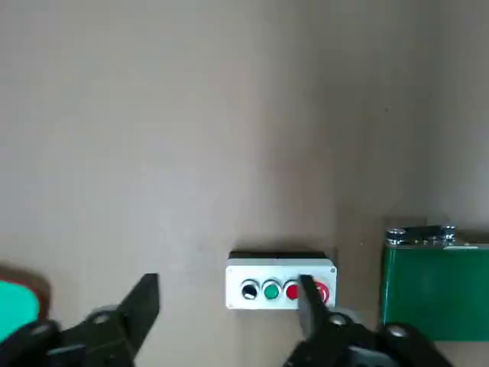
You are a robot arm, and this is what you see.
Depth to the control box at (x=280, y=278), please. (Unit: centimeters) Leave out the unit.

46

Need to know: does aligning with the control box at (x=280, y=278) require a leftward move of the jaws?

No

